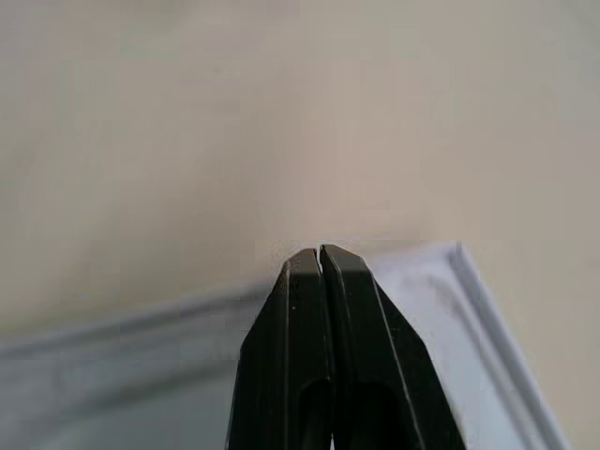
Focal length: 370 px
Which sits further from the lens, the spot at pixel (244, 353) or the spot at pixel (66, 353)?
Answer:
the spot at pixel (66, 353)
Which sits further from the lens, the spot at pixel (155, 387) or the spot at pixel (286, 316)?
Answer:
the spot at pixel (155, 387)
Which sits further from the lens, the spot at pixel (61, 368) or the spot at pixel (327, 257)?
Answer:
the spot at pixel (61, 368)
